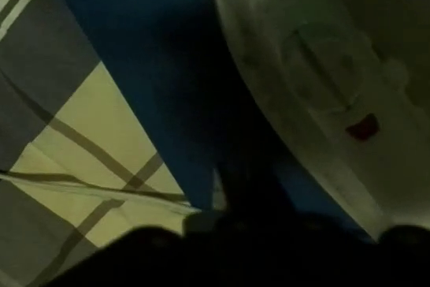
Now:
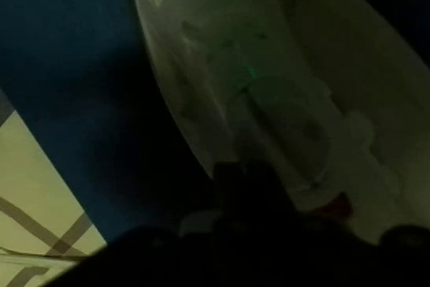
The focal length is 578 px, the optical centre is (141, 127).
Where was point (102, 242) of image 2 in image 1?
[172, 179]
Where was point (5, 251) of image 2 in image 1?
[88, 185]
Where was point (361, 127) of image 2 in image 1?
[400, 71]
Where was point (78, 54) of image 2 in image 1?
[156, 12]
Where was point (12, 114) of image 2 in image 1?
[99, 65]
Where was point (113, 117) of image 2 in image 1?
[185, 67]
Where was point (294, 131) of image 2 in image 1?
[336, 62]
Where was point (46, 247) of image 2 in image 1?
[122, 182]
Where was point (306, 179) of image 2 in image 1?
[344, 100]
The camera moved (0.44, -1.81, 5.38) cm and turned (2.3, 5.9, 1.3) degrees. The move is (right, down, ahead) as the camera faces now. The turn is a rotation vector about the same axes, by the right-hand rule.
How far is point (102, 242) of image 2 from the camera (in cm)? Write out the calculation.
Same point in image 1: (172, 179)
Lens distortion: small
With the camera's turn undone = (172, 179) rotated by (-2.3, -5.9, -1.3) degrees = (114, 202)
Shift in y = 202 - 242 = -40 px
Pixels from centre = 202 - 127 = 75 px
Depth = (focal length × move down - pixels from centre × move ahead) / shift = (578 × (-1.81) - 75 × 5.38) / (-40) = (-1046.18 - 403.5) / (-40) = -1449.68 / (-40) = 36.2 cm
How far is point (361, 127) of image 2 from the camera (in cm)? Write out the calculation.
Same point in image 1: (400, 71)
Lens distortion: small
With the camera's turn undone = (400, 71) rotated by (-2.3, -5.9, -1.3) degrees = (330, 91)
Shift in y = 91 - 127 = -36 px
Pixels from centre = 91 - 127 = -36 px
Depth = (focal length × move down - pixels from centre × move ahead) / shift = (578 × (-1.81) - (-36) × 5.38) / (-36) = (-1046.18 - (-193.68)) / (-36) = -852.5 / (-36) = 23.7 cm
